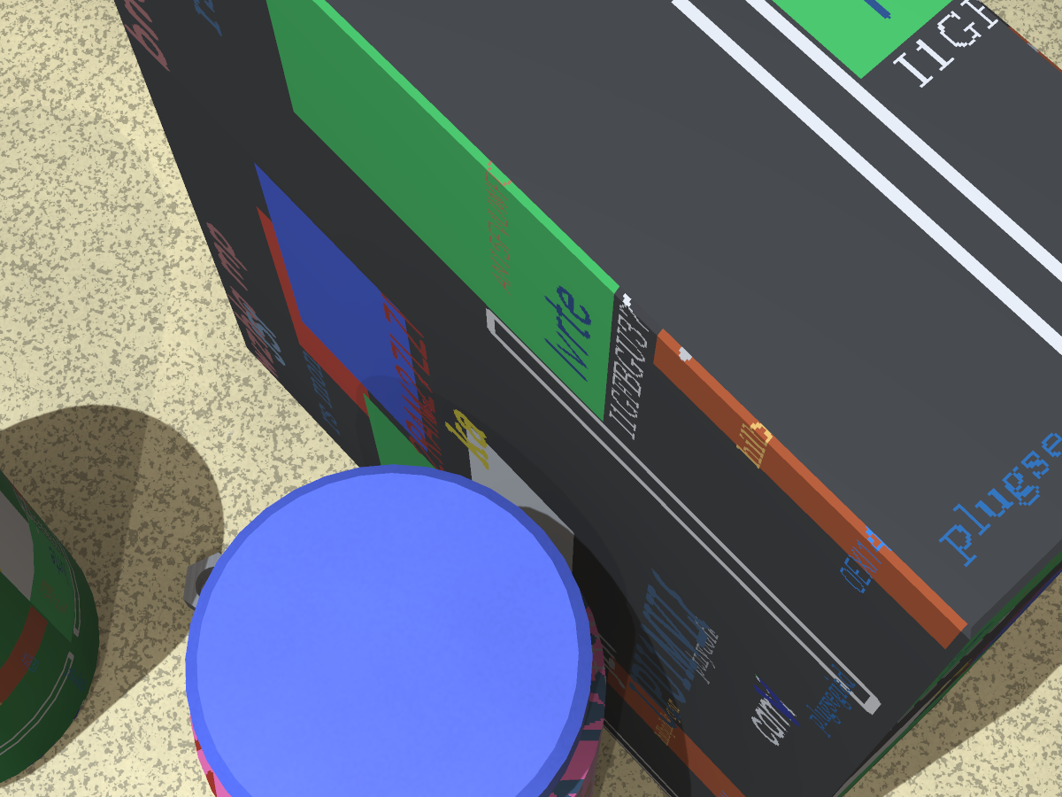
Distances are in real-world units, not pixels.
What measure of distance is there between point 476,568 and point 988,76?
0.10 meters

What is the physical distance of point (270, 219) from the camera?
326 millimetres

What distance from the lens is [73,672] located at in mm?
397

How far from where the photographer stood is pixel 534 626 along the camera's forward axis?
10.58 inches

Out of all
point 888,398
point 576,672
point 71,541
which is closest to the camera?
point 888,398

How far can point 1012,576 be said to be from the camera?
19.8 centimetres

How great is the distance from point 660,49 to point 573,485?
0.09 metres

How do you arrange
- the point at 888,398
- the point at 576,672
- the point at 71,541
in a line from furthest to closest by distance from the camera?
the point at 71,541 → the point at 576,672 → the point at 888,398

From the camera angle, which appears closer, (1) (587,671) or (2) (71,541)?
(1) (587,671)

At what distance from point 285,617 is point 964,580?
0.354 ft

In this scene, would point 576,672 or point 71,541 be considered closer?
point 576,672

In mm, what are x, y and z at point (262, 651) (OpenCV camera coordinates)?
(-38, 36, 268)

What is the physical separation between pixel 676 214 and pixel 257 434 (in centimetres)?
24.1

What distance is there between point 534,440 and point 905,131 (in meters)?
0.09

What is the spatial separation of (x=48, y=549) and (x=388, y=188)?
6.23 inches

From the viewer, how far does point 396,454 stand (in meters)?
0.39

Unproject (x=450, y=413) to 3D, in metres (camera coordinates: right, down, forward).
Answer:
(-0.014, 0.003, 0.319)

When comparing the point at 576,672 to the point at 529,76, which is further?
the point at 576,672

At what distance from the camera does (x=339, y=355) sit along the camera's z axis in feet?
1.18

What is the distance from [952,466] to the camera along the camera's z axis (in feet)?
0.66

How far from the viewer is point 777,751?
298 mm

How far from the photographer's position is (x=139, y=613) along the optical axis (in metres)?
0.42

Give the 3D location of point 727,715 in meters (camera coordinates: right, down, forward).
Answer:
(0.032, 0.051, 0.308)
